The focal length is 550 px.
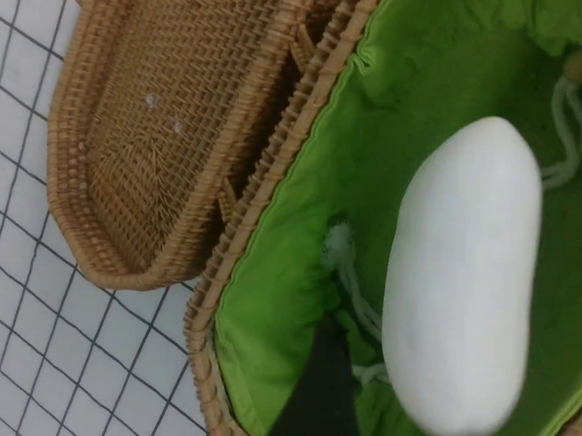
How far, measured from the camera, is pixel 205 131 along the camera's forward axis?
11.48 inches

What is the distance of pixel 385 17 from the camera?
18.6 cm

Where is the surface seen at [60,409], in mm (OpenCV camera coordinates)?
(-201, 167, 476)

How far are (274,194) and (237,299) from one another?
0.187 ft

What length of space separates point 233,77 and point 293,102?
90 millimetres

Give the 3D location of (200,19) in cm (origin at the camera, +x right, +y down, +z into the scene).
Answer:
(-5.0, -11.0, 30.5)

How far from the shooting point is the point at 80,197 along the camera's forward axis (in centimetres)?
34.6

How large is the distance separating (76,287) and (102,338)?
46 millimetres

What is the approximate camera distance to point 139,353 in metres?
0.424

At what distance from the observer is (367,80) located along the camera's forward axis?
0.202 m

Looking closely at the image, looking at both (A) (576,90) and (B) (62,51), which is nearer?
(A) (576,90)

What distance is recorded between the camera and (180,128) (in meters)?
0.305

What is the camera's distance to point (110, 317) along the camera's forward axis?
0.429 metres

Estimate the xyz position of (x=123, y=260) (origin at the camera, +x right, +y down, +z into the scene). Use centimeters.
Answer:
(-9.4, 2.4, 30.8)

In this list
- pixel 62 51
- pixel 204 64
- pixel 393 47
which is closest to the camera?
pixel 393 47

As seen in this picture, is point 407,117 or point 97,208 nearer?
point 407,117

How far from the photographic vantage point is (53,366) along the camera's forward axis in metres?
0.469

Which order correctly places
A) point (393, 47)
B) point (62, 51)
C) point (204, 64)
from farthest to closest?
point (62, 51), point (204, 64), point (393, 47)

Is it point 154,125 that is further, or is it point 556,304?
point 154,125

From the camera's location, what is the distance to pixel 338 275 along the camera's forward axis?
0.304m

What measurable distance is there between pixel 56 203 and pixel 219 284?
165 mm

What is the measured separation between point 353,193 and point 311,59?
97 mm

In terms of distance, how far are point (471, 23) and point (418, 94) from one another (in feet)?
0.122
